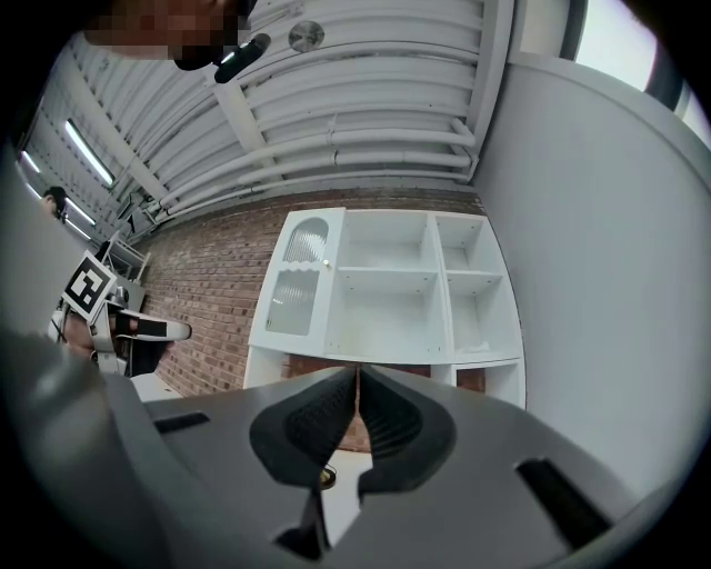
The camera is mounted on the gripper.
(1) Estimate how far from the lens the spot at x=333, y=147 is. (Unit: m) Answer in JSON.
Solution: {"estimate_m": 1.102}
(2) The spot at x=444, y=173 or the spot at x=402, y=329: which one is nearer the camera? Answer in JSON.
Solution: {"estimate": "spot at x=402, y=329"}
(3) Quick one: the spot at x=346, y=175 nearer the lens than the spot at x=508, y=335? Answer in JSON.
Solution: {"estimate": false}
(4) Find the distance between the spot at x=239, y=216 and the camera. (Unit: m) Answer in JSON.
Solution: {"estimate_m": 1.407}
